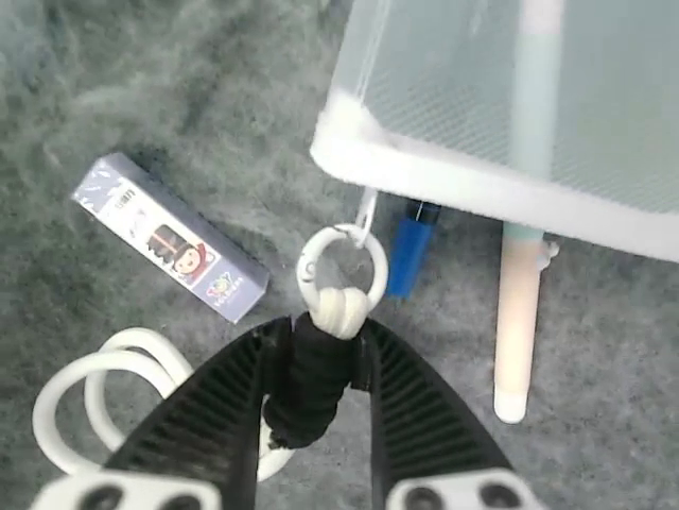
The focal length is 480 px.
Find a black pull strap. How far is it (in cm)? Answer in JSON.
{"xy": [309, 388], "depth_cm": 12.6}
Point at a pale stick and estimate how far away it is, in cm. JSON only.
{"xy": [517, 340], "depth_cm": 16.3}
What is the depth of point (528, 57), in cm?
13.3
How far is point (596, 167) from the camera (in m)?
0.144
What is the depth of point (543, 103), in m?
0.138
